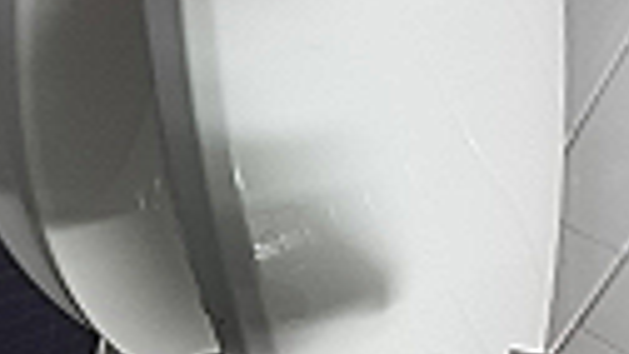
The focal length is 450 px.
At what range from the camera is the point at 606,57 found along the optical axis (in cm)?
40.7

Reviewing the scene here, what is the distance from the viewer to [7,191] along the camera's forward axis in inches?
8.03

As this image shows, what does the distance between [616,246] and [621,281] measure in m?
0.032

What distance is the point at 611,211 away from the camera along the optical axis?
410mm

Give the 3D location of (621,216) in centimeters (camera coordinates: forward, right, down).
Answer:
(40.7, 26.7, 3.5)

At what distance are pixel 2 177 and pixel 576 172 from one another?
1.452 feet

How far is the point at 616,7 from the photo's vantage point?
1.327 ft

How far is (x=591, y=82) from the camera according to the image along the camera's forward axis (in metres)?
0.413

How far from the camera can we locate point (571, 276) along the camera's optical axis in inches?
16.95

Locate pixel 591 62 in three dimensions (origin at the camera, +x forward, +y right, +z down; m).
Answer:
(0.413, 0.242, -0.100)

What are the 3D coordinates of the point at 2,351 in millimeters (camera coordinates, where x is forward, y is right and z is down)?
(727, -543, 304)

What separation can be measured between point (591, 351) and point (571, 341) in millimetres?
17

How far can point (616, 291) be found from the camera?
0.413m

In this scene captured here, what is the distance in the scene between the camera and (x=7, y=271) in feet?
2.213

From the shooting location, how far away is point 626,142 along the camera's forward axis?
1.322ft

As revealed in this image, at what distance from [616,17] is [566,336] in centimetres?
29.1
